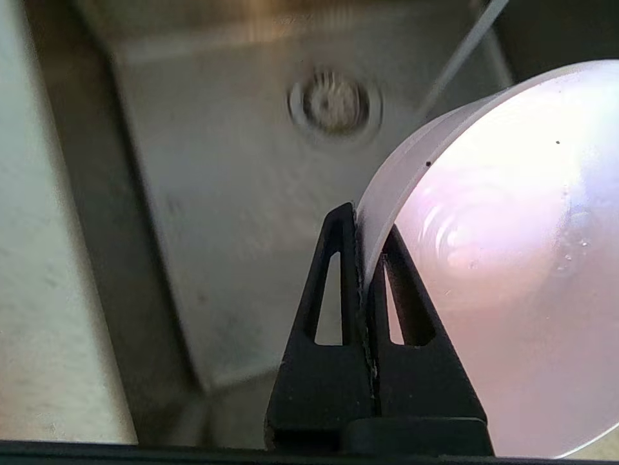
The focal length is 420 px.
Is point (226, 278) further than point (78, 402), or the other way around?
point (226, 278)

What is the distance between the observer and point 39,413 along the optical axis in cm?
20.6

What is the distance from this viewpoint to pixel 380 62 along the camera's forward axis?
1.731 ft

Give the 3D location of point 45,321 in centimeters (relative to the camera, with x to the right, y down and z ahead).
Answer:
(-13.4, 4.6, 21.3)

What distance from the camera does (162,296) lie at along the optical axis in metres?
0.41

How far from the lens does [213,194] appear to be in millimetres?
458

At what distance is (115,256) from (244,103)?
0.26 m

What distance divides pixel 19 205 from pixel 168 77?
0.29 meters

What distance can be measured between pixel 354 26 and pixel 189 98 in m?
0.23

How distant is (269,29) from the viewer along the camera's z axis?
493 millimetres

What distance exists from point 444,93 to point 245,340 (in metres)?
0.39

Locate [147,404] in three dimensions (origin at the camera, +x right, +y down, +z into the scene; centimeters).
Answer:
(-10.0, 10.7, 25.9)

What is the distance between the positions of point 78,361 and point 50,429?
34mm

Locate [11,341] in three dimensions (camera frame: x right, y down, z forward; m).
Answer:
(-0.148, 0.054, 0.208)

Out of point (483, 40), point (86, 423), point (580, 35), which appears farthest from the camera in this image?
point (483, 40)

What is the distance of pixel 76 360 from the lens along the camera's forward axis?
213 millimetres

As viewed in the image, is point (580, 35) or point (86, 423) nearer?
point (86, 423)

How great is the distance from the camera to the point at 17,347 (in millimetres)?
208

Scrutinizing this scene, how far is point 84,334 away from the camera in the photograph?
0.710 feet

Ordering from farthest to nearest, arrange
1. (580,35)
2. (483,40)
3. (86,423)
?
(483,40) → (580,35) → (86,423)

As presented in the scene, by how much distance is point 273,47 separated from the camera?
49.8cm

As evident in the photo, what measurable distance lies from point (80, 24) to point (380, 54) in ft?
1.10

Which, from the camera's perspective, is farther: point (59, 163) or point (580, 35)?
point (580, 35)
